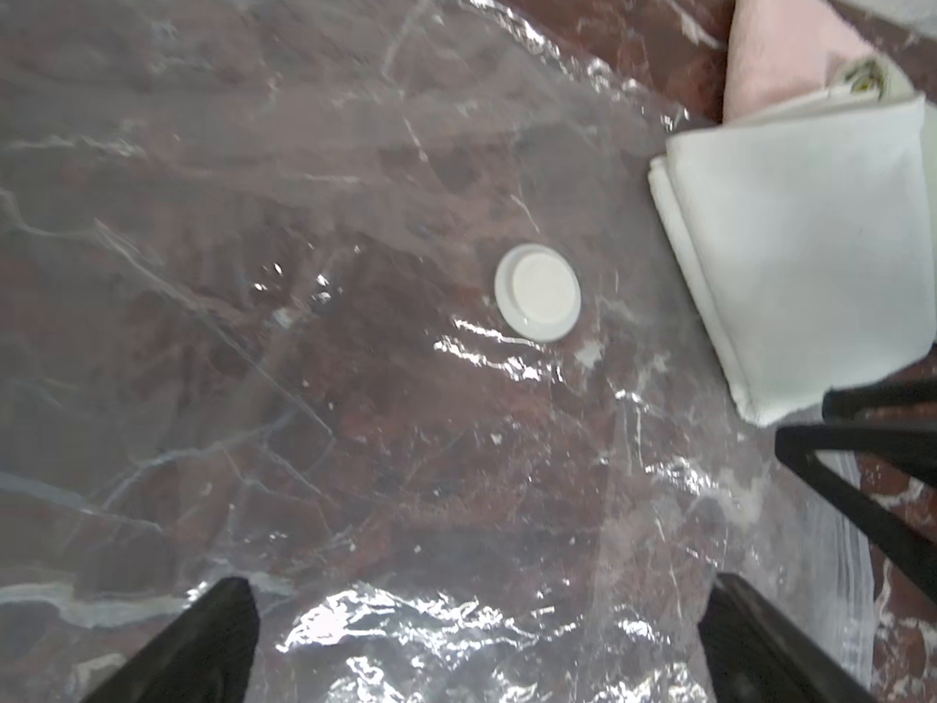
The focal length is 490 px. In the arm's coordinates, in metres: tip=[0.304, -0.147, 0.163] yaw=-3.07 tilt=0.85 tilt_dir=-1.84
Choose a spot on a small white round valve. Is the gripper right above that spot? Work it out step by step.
Small white round valve: pixel (537, 284)
Going straight down, the gripper lands at: (364, 540)
Error right in the picture ≈ 0.085 m
Error up in the picture ≈ 0.124 m
Picture right, in the arm's axes = (cos(yaw), sin(yaw)) = (cos(-3.07), sin(-3.07)) = (-0.997, -0.072)
Picture up, in the arm's axes = (-sin(yaw), cos(yaw)) = (0.072, -0.997)
Move = error right × picture right + error up × picture up = 0.085 × (-0.997, -0.072) + 0.124 × (0.072, -0.997) = (-0.076, -0.130) m
New position = tip + move = (0.304, -0.147) + (-0.076, -0.130) = (0.228, -0.277) m
Distance to move = √((-0.076)² + (-0.130)²) = 0.151 m
Lined up (within 0.02 m)? 0.151 ≥ 0.02, so no
